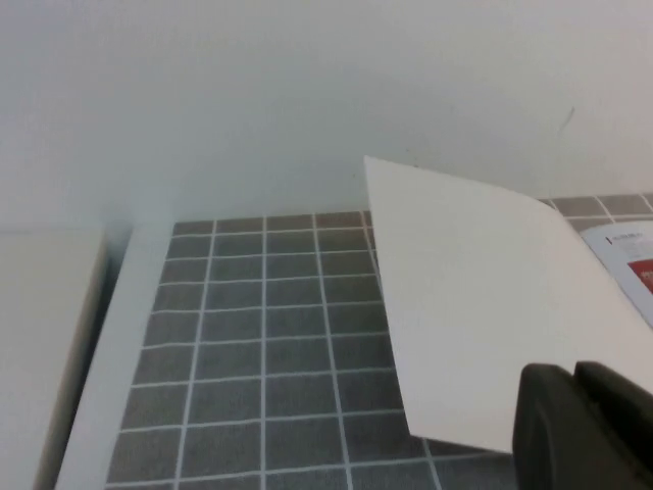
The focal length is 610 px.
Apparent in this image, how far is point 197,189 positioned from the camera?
2.001 feet

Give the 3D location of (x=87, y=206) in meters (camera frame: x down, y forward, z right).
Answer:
(-0.046, 0.604, -0.229)

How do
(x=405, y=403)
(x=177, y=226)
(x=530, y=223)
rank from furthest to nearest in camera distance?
(x=177, y=226) → (x=530, y=223) → (x=405, y=403)

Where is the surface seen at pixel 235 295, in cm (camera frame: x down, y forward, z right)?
(3.5, 52.1, -7.4)

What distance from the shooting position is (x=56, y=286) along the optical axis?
21.06 inches

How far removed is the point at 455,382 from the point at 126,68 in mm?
385

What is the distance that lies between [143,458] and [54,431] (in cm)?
7.1

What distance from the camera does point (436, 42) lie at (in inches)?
21.76

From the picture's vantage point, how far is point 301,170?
61.5 centimetres

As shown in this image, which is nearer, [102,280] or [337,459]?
[337,459]

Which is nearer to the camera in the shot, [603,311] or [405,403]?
[405,403]

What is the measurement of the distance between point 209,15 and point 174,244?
0.21 metres

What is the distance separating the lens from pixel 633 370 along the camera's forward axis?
40.6 centimetres

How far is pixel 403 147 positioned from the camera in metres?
0.61

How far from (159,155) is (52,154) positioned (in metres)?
0.10

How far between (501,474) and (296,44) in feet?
1.24

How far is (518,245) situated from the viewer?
0.49 metres

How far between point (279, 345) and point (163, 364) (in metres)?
0.09

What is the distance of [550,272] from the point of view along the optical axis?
0.47 m

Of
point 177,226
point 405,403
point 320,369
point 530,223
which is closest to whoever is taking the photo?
point 405,403

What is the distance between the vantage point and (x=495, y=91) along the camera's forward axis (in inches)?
23.27

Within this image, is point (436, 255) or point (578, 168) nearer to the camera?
point (436, 255)

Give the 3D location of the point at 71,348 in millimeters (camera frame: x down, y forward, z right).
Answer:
(72, 469, -189)
